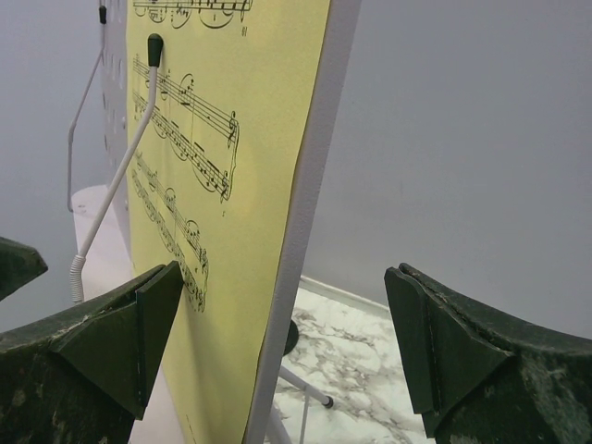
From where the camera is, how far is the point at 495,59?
17.78 inches

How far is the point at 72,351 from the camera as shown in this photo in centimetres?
7.9

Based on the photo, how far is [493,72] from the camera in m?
0.459

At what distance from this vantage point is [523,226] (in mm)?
540

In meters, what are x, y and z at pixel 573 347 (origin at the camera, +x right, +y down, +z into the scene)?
(0.047, 0.021, 0.061)

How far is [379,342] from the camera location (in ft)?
2.449

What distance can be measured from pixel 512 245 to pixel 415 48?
33.5cm

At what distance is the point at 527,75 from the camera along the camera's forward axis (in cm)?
44.0

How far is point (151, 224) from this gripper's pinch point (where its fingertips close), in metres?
0.084

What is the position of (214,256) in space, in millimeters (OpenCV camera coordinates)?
(-27, 10, 116)

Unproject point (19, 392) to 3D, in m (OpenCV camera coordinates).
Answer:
(-0.050, 0.030, 0.064)

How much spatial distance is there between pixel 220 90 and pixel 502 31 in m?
0.470

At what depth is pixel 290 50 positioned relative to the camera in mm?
74

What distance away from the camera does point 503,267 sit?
0.599m

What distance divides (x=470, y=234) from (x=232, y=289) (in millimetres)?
579

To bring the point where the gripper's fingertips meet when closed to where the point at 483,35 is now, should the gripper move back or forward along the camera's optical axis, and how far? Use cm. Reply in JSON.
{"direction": "forward", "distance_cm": 29.8}

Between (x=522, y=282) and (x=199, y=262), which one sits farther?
(x=522, y=282)

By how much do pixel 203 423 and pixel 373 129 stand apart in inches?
21.01

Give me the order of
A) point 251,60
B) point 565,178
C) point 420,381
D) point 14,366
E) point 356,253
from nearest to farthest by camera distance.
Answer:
point 14,366 < point 251,60 < point 420,381 < point 565,178 < point 356,253

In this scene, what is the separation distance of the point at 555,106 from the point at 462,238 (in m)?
0.242

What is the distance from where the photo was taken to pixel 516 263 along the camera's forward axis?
1.903ft

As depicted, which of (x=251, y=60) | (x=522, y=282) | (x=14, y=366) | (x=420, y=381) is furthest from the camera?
(x=522, y=282)

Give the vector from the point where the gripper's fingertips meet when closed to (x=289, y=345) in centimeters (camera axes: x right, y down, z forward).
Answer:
(-1.5, 23.6, 61.8)

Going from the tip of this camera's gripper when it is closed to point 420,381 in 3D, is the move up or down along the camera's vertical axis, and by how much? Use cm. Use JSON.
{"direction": "down", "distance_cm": 2.9}

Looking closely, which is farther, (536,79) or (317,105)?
(536,79)

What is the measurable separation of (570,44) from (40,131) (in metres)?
0.892

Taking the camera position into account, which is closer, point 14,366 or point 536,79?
point 14,366
